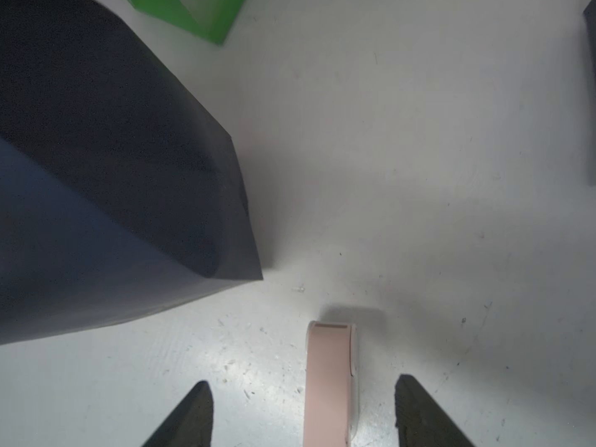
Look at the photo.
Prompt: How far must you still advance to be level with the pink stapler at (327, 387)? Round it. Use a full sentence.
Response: Only counting the approach direction, the pink stapler at (327, 387) is forward of the fingertip plane by 3 cm.

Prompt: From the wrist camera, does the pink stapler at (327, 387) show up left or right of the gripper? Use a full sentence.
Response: For alignment with the pink stapler at (327, 387), the direction of travel is right.

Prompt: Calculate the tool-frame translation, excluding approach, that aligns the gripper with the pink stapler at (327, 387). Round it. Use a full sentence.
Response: To center the pink stapler at (327, 387) on the tool axis, the gripper moves 2 cm to the right and 4 cm down.

